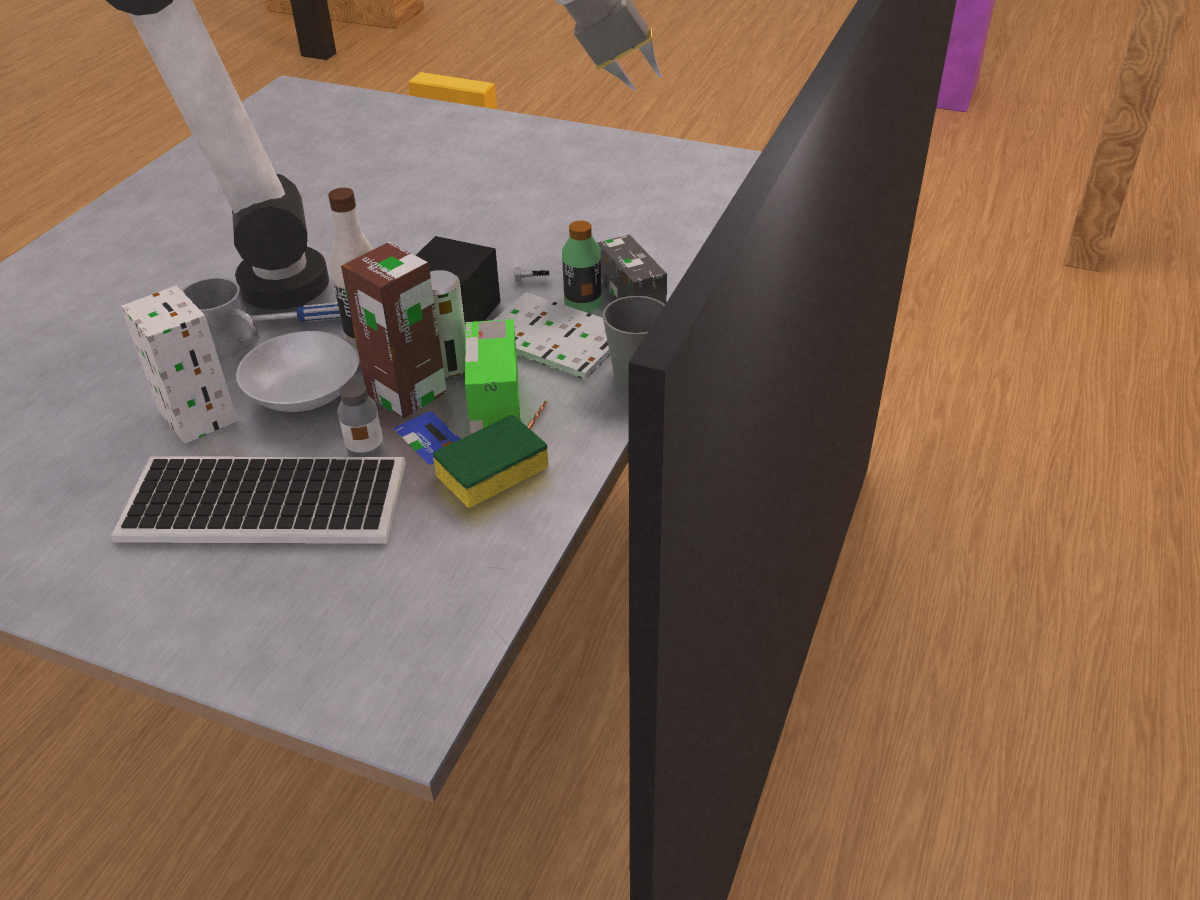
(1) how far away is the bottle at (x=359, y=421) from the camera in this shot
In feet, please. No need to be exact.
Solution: 4
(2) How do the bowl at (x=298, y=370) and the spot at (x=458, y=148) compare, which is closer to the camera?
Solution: bowl at (x=298, y=370)
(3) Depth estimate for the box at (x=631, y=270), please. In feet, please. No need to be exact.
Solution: 5
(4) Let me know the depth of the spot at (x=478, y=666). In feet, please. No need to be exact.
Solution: 4
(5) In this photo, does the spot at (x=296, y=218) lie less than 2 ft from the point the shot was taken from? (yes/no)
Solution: No.
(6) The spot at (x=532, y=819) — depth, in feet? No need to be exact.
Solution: 5
